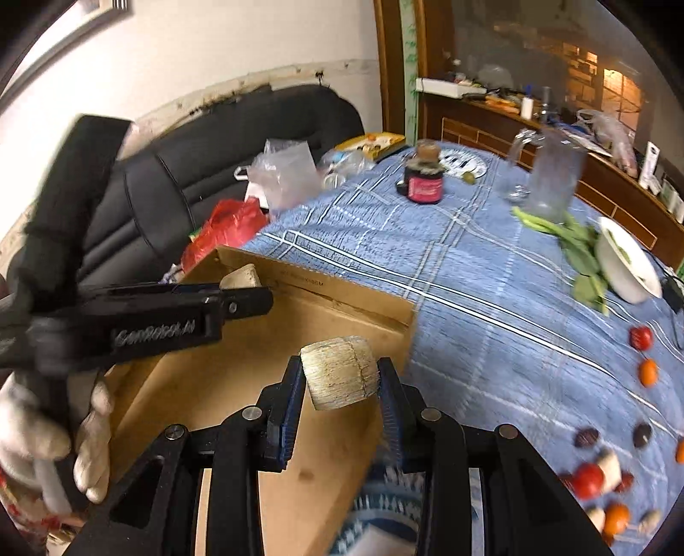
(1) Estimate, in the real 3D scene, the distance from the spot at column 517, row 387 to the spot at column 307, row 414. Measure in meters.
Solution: 0.171
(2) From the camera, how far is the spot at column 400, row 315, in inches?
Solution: 7.9
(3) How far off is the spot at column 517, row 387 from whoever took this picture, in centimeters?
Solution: 17.0
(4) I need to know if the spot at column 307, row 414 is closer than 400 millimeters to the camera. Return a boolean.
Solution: true
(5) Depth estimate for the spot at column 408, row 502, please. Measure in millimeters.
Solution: 131
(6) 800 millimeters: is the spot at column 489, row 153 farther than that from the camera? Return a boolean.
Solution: false
